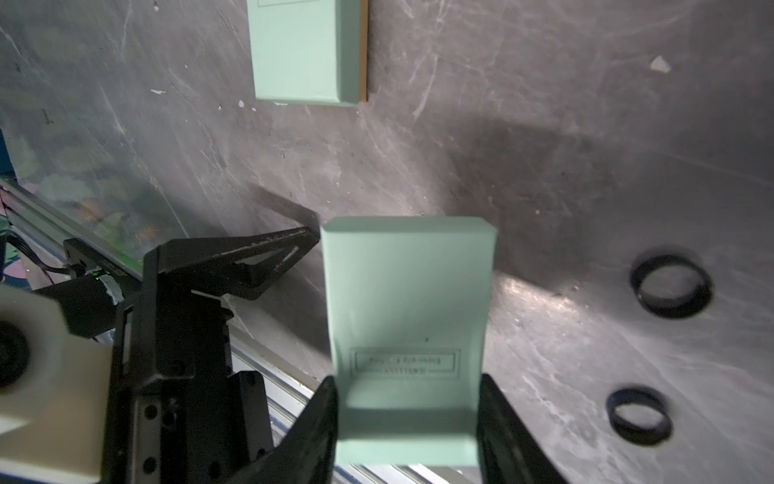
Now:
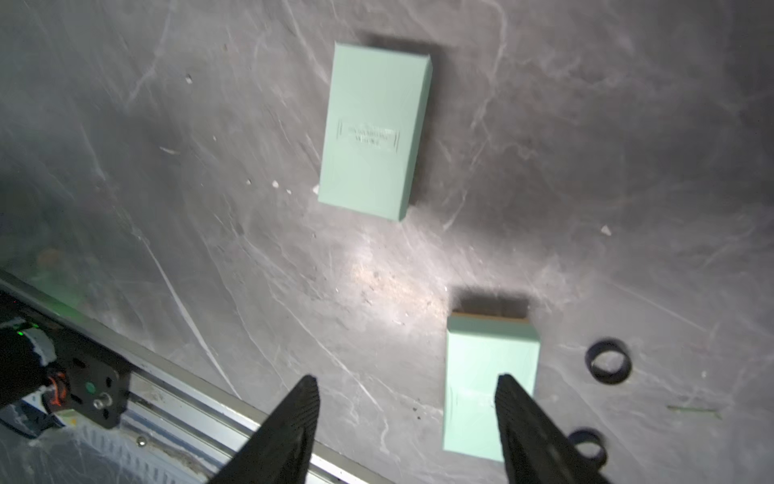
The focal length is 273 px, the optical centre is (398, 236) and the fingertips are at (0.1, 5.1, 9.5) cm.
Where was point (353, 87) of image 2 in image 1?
out of view
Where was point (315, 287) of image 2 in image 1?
[293, 215]
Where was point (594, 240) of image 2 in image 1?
[638, 86]
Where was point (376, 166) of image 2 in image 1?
[303, 30]
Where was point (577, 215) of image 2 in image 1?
[606, 51]
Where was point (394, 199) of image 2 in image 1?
[328, 71]
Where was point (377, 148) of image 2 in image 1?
[299, 5]
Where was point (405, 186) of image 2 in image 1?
[342, 53]
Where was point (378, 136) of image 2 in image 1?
out of view
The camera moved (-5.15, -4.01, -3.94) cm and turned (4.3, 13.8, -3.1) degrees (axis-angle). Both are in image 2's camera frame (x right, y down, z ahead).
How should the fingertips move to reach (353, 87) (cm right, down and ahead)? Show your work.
In image 1: out of view, so can't triangulate
Estimated depth ≈ 14.4 cm
Right of the camera ≈ -2.4 cm
Down from the camera ≈ -7.4 cm
Offset = (right, down, depth) - fingertips = (-2.4, -7.4, 14.4) - (0.1, 5.1, 9.5) = (-2.5, -12.5, 4.9) cm
Between the fingers? no
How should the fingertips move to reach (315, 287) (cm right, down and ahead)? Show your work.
In image 1: (293, 215)
Lens distortion: small
Without the rotation = (293, 215) rotated by (-4.3, -13.8, 3.1) degrees = (210, 226)
Disparity in x = 210 - 315 = -105 px
Pixels from centre = 210 - 398 = -188 px
Depth = (focal length * move right - pixels from centre * move ahead) / disparity = (273 * (-5.15) - (-188) * (-3.94)) / (-105) = (-1405.95 - 740.72) / (-105) = -2146.67 / (-105) = 20.4 cm
Right of the camera ≈ -6.2 cm
Down from the camera ≈ 3.5 cm
Offset = (right, down, depth) - fingertips = (-6.2, 3.5, 20.4) - (0.1, 5.1, 9.5) = (-6.3, -1.6, 10.9) cm
Between the fingers? no
